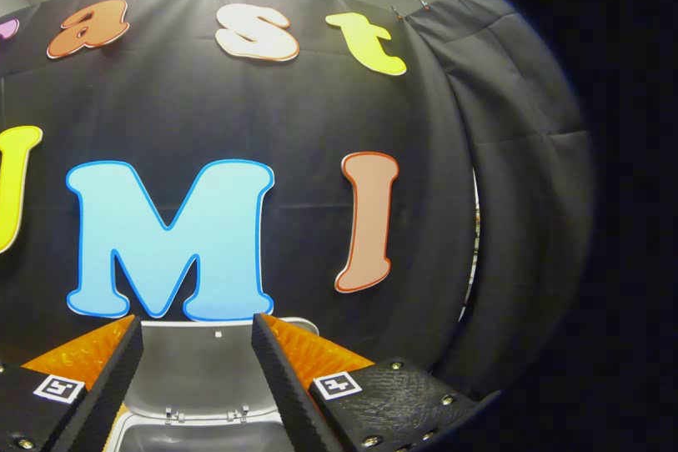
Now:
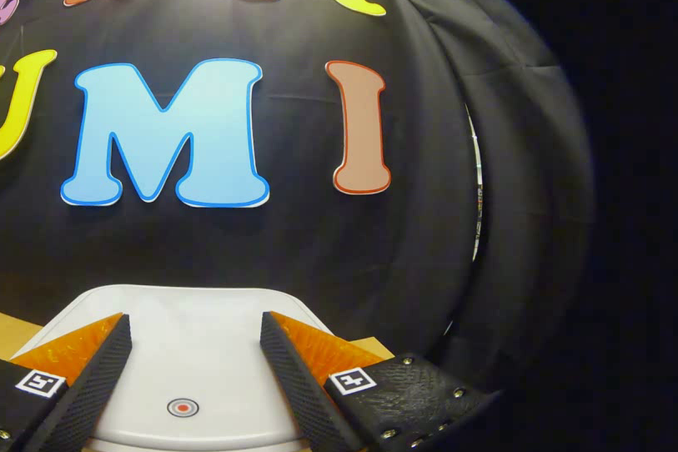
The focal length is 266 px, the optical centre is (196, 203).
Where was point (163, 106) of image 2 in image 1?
[166, 222]
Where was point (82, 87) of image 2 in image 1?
[75, 190]
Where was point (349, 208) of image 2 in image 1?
[346, 301]
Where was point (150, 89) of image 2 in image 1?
[151, 200]
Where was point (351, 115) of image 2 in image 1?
[361, 215]
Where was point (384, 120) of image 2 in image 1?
[392, 212]
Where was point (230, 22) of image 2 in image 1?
[239, 98]
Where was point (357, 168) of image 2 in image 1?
[359, 268]
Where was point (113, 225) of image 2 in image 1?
hidden
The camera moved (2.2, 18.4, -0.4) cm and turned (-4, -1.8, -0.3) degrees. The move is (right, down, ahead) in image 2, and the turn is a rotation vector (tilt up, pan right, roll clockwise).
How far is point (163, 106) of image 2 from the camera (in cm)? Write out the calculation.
Same point in image 1: (166, 222)
Lens distortion: too large to triangulate
Estimated depth ≈ 41.4 cm
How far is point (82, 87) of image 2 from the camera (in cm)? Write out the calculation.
Same point in image 1: (75, 190)
Lens distortion: too large to triangulate
Estimated depth ≈ 42.0 cm
